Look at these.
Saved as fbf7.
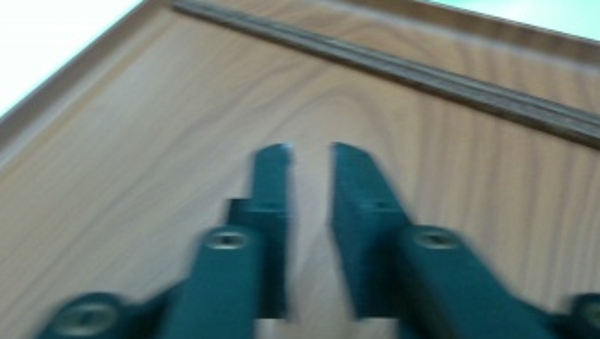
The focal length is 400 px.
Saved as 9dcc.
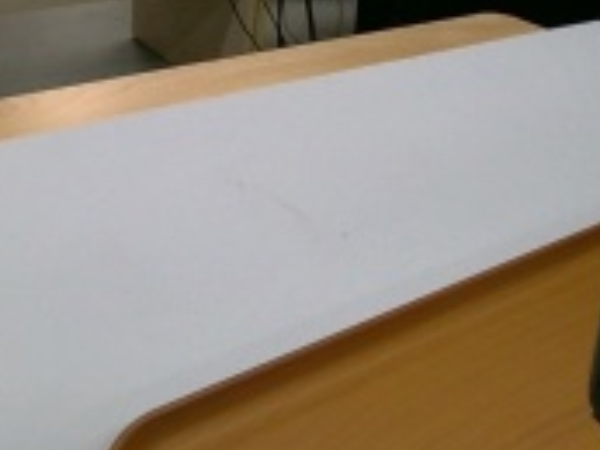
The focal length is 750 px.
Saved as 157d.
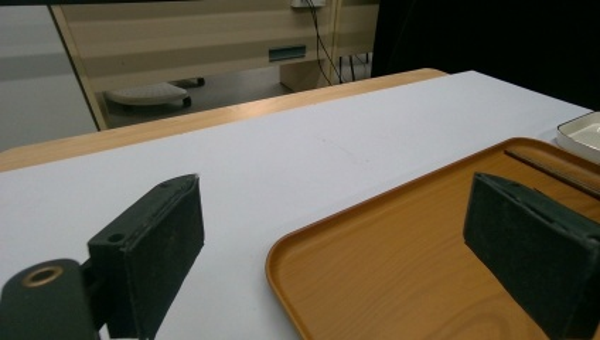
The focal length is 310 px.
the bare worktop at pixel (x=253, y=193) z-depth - 29 centimeters.
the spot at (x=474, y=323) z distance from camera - 19 centimeters.
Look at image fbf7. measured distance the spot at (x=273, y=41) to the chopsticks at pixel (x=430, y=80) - 8 centimeters.
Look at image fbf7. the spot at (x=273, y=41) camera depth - 21 centimeters.
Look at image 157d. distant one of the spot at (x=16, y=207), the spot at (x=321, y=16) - The spot at (x=321, y=16).
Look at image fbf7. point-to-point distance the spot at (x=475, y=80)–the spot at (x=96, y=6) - 22 centimeters.
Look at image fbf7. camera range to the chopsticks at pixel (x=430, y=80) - 19 centimeters.
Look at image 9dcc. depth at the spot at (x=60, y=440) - 23 centimeters.
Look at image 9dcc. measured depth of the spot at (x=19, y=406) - 24 centimeters.
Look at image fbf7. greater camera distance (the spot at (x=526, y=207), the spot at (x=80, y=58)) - The spot at (x=80, y=58).
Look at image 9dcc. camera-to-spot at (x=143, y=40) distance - 209 centimeters.
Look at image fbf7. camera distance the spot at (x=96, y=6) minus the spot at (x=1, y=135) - 7 centimeters.
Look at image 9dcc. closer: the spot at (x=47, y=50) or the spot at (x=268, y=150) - The spot at (x=268, y=150).
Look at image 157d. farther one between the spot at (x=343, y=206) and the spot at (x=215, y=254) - The spot at (x=343, y=206).
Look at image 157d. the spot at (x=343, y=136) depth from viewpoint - 39 centimeters.
